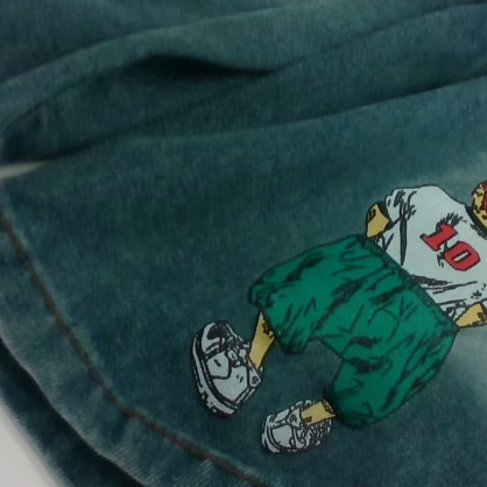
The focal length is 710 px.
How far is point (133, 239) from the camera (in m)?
0.205
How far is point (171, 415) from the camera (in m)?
0.196
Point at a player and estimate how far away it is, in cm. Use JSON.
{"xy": [386, 296], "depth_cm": 23.9}
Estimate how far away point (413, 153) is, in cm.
26.4
